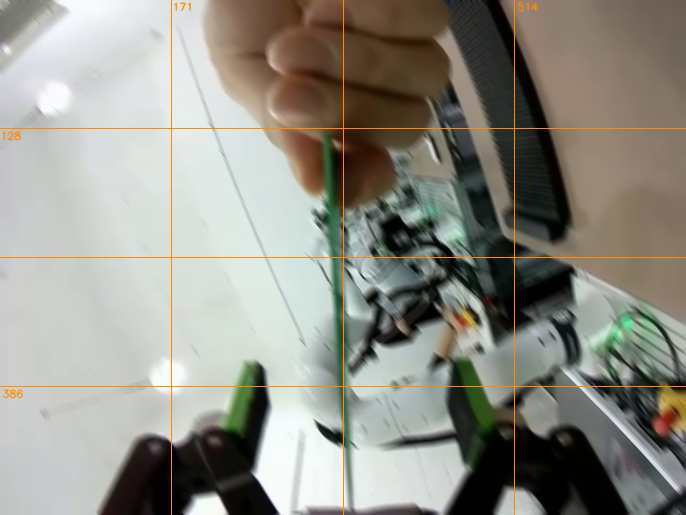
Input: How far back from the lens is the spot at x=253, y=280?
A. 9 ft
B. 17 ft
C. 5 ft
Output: B
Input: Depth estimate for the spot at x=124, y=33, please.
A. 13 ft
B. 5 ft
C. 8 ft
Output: A
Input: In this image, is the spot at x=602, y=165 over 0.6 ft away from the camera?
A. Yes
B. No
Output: A
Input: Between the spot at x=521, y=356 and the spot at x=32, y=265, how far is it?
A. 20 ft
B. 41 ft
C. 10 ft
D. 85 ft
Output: A
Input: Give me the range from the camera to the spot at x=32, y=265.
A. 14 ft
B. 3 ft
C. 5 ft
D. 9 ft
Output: A
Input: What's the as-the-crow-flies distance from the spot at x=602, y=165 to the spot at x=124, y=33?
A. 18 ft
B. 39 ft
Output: A
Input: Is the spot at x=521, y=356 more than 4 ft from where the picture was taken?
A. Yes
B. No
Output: B
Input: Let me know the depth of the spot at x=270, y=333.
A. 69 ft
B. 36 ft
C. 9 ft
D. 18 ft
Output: D
